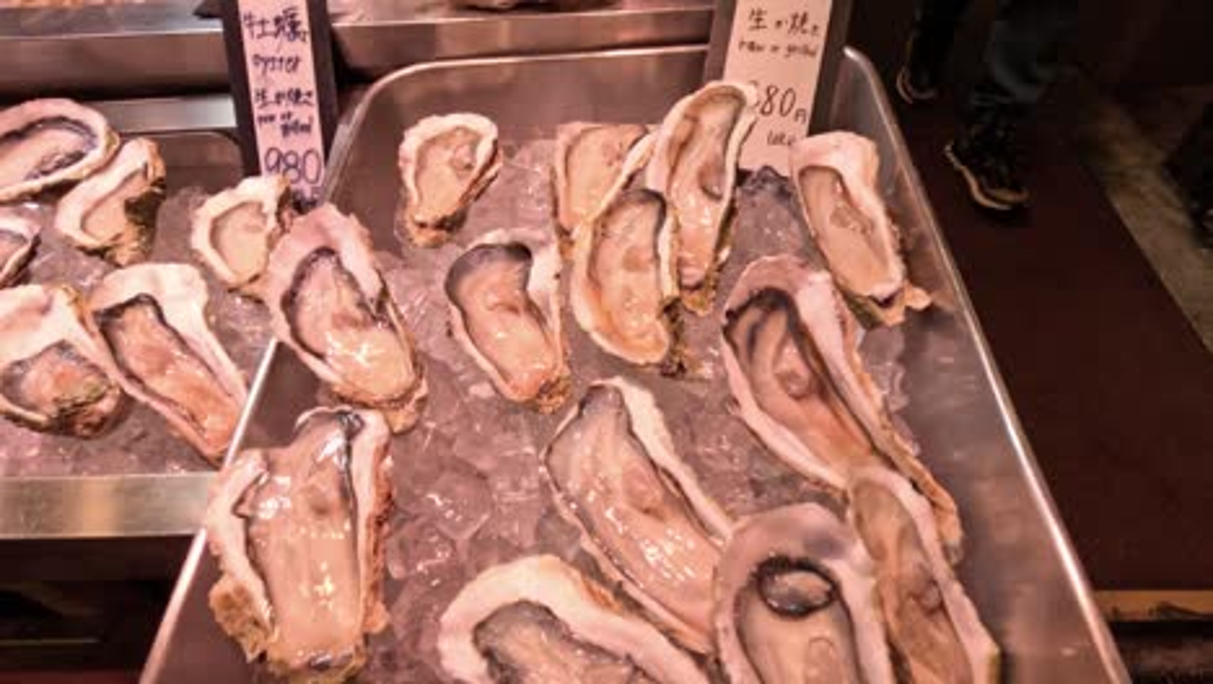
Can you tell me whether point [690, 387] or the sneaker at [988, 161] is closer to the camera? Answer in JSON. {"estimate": "point [690, 387]"}
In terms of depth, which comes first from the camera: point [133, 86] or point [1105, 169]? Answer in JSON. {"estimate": "point [133, 86]"}
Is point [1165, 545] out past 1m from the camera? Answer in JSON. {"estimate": true}
